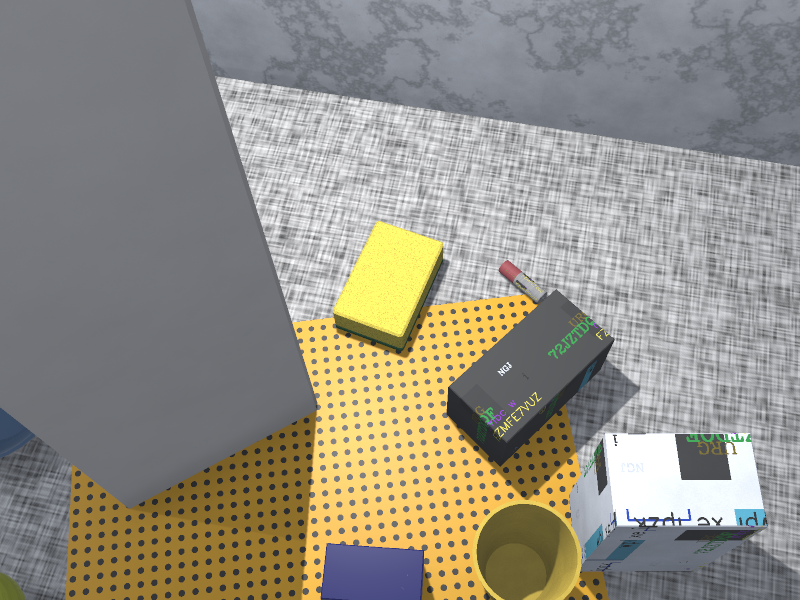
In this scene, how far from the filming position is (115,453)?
25.28 inches

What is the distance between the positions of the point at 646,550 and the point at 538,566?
108 mm

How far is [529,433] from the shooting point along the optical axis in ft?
2.426

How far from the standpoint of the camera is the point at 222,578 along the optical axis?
2.339 ft

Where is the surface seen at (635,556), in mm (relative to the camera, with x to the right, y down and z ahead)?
(177, 192, 649)

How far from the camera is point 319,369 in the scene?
31.30 inches

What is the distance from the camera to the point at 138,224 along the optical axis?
1.458 ft

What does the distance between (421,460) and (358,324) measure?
13.4 cm

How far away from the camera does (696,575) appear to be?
0.706 metres

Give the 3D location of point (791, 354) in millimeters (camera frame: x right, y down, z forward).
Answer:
(358, 50, 792)

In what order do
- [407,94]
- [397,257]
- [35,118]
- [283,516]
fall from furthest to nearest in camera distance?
[407,94]
[397,257]
[283,516]
[35,118]

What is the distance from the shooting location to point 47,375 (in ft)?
1.684

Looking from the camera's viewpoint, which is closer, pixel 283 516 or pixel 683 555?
pixel 683 555

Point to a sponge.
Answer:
[389,285]

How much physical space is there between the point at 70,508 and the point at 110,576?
71mm

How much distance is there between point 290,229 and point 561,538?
15.81 inches

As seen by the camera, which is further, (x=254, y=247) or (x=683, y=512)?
(x=683, y=512)

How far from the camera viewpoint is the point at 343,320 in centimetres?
79.0
